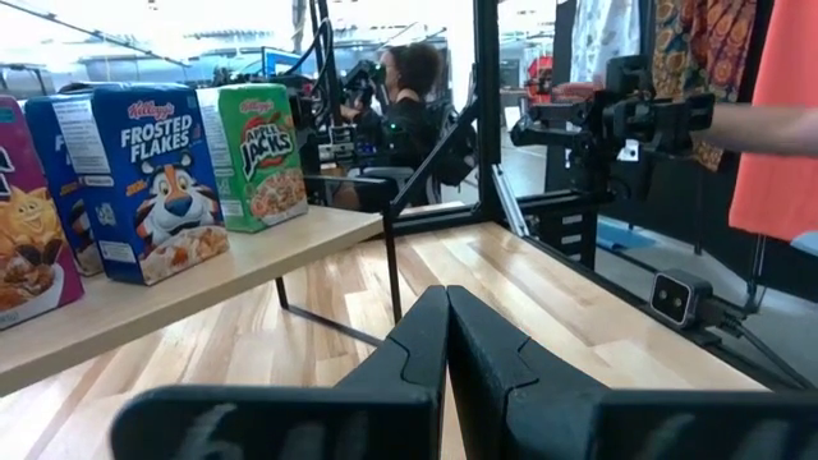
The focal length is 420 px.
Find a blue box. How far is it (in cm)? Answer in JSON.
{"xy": [67, 191], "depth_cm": 28.1}
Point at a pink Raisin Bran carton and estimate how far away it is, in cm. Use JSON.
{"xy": [41, 285], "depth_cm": 24.8}
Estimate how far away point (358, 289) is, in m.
0.59
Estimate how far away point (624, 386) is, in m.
0.36
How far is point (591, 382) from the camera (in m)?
0.06
